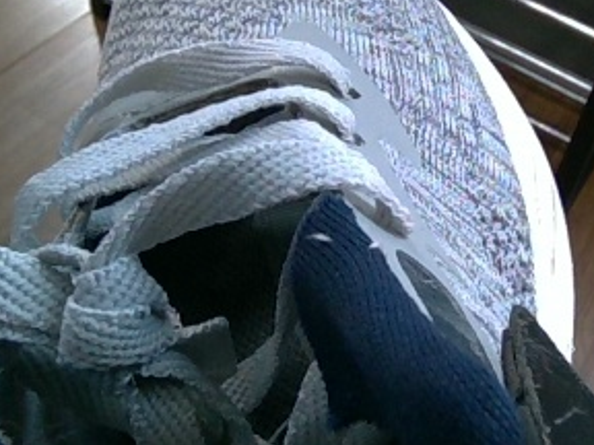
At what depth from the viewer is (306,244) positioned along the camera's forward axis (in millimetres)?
84

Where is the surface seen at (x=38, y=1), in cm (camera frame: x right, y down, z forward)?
(-27.6, -24.1, 92.0)

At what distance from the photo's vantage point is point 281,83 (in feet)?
0.422

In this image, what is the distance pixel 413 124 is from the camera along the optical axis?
0.480ft

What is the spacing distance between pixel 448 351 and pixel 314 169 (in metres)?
0.030

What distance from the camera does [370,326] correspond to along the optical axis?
7.5 cm

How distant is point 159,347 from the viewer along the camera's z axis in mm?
99

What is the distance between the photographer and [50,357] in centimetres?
9.9

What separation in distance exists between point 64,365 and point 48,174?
0.026 m

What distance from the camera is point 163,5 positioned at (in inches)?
7.15

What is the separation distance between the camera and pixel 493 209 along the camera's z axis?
145mm

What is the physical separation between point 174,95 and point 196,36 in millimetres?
42

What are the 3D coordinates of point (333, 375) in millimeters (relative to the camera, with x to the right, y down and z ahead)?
(4, 14, 79)

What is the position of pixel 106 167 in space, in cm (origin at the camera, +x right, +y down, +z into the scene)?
(-2.3, -0.7, 10.8)

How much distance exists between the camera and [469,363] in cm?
7.5

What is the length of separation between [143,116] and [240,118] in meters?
0.025
